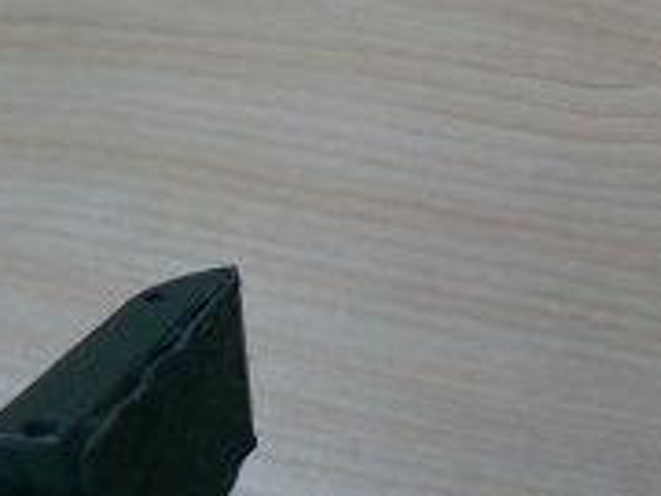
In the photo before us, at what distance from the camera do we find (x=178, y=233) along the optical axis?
7.39 inches

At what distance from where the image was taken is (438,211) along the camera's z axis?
177 mm

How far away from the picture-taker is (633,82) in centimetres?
18.9

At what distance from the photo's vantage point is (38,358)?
0.175 meters

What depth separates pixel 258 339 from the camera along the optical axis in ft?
0.547

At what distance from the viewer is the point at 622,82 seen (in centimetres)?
19.0

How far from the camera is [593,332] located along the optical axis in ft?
0.495

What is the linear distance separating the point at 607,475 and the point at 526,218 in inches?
2.36

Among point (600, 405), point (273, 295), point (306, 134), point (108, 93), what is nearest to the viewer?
point (600, 405)

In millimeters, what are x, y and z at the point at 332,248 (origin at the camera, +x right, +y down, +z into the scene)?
(1, 0, 176)

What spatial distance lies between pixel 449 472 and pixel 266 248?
6.6cm

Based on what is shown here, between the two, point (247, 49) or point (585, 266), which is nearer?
point (585, 266)

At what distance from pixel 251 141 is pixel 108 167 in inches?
1.35

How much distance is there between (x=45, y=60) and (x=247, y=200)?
0.269 ft

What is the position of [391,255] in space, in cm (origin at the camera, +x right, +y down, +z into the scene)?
(1.4, 0.2, 17.2)

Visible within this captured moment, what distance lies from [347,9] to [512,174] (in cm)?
7.7

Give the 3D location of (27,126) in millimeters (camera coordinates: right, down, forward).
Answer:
(-74, -30, 219)

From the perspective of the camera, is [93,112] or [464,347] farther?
[93,112]

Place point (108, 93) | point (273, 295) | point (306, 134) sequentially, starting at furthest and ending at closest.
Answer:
point (108, 93) → point (306, 134) → point (273, 295)

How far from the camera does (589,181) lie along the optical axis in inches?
6.82

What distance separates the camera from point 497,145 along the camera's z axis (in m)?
0.185

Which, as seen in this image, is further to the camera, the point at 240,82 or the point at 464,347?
the point at 240,82

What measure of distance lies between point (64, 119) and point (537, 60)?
4.75 inches
